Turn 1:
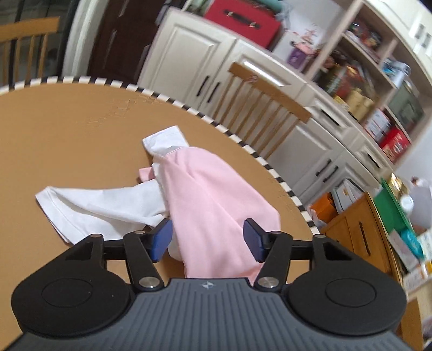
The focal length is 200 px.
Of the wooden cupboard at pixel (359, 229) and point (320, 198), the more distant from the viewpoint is point (320, 198).
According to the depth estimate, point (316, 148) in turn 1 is 106.2 centimetres from the camera.
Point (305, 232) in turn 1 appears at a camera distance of 44.8 centimetres.
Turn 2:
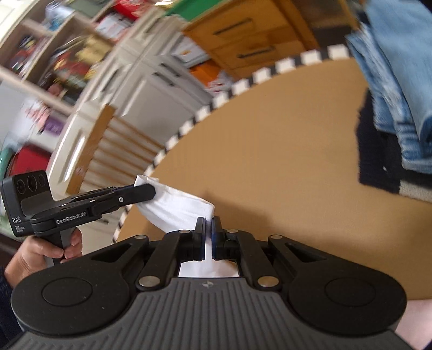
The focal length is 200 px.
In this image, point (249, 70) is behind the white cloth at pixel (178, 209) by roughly 57.9 centimetres.
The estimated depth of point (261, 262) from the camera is 6.8 centimetres.
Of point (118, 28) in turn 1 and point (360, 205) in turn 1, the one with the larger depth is point (118, 28) in turn 1.
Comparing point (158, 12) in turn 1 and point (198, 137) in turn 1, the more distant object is point (158, 12) in turn 1.
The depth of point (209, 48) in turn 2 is 72.2 centimetres.
